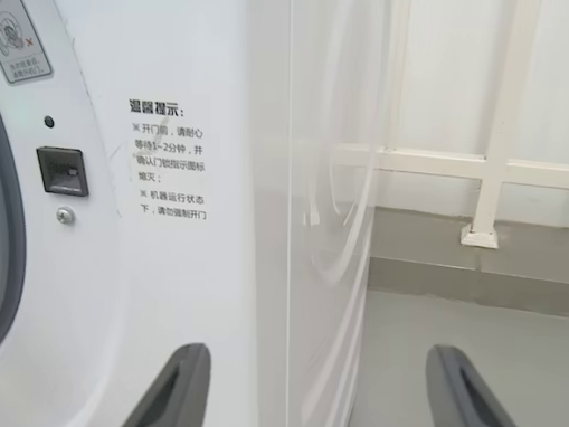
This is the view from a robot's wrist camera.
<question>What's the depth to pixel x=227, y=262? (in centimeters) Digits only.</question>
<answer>24.2</answer>
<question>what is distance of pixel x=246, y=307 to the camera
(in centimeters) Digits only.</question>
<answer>25.0</answer>
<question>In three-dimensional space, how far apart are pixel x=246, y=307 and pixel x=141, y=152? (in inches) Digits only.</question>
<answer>3.2</answer>
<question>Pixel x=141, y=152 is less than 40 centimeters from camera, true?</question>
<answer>yes</answer>
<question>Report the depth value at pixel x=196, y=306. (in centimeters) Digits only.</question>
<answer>25.5</answer>
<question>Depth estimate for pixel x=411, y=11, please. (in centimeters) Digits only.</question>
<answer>119.5</answer>
